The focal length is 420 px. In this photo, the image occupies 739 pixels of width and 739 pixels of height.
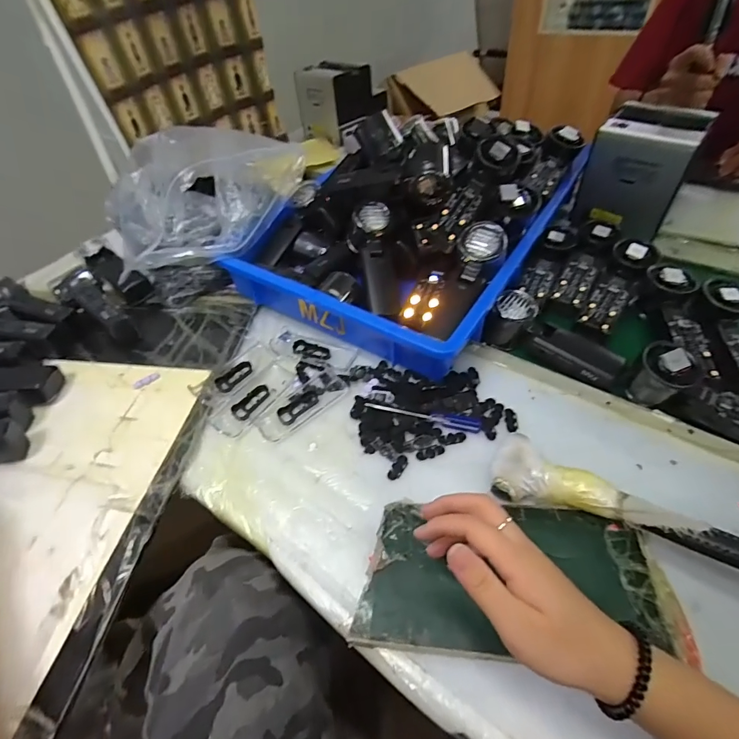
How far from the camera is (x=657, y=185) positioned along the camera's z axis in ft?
1.890

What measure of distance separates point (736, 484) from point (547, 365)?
202mm

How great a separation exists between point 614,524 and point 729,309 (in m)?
0.315

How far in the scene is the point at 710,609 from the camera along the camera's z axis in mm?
318

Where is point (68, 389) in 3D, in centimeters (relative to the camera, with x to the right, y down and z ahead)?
(-37.5, 2.5, 51.7)

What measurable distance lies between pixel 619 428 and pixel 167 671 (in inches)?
18.37

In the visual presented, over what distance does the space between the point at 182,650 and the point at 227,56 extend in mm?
1017

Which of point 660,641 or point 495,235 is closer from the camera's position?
point 660,641

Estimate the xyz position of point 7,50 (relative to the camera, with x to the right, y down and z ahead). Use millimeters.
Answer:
(-1379, -1216, 1582)

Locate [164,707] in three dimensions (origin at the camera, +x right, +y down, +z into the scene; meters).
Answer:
(-0.161, 0.265, 0.325)

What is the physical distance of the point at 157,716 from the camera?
32.8cm

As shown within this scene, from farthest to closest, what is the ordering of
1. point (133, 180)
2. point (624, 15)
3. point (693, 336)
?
point (624, 15), point (133, 180), point (693, 336)

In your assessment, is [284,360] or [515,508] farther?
[284,360]

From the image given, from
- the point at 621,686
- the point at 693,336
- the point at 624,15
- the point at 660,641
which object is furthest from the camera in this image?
the point at 624,15

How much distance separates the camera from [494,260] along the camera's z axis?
494mm

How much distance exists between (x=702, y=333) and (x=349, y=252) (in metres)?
0.442

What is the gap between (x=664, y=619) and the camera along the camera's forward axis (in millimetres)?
296

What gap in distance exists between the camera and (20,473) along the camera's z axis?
0.430 meters

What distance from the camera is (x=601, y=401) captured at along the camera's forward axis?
17.92 inches

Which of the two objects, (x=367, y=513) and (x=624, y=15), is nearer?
(x=367, y=513)

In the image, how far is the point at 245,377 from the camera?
1.662ft

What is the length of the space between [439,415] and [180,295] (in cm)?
41.9

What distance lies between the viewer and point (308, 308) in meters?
0.534
